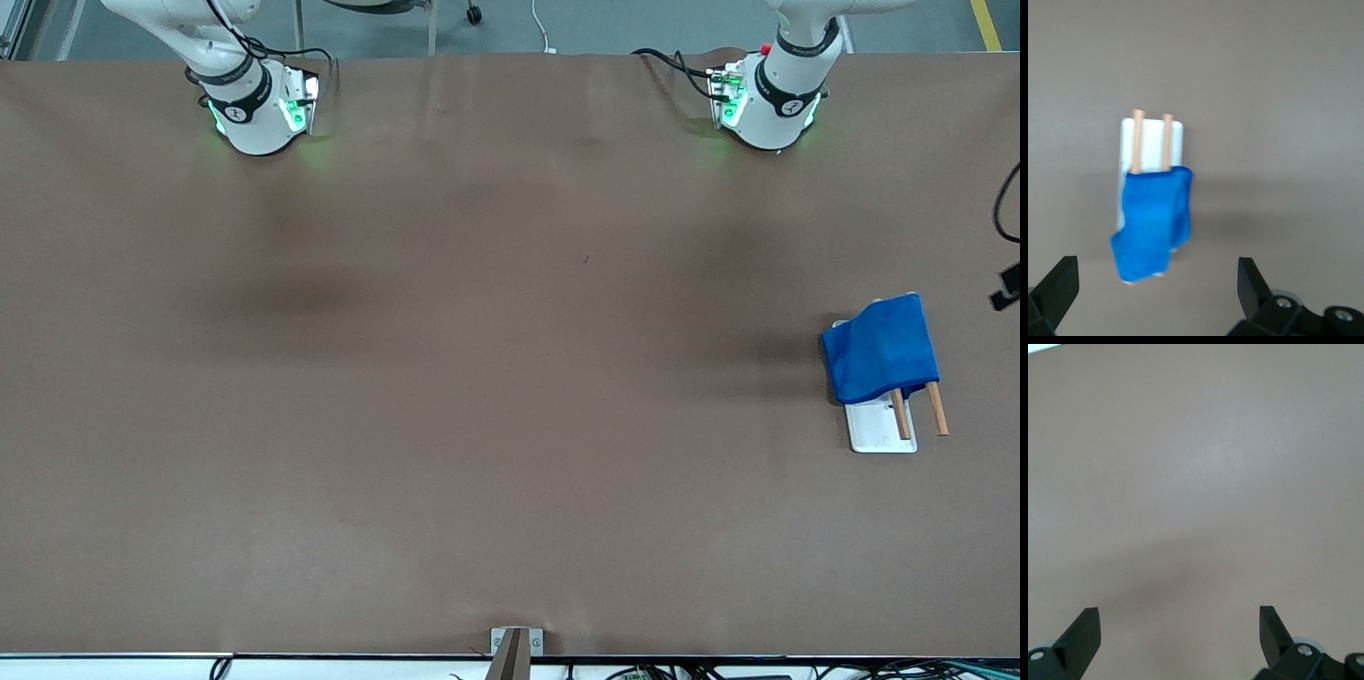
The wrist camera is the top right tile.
In this picture, the towel at (x=1154, y=220) is left of the gripper or right?
=> left
Tool tip moves 18 inches along its heading. Still short of the towel at (x=1154, y=220) afterwards? Yes or no?
=> No
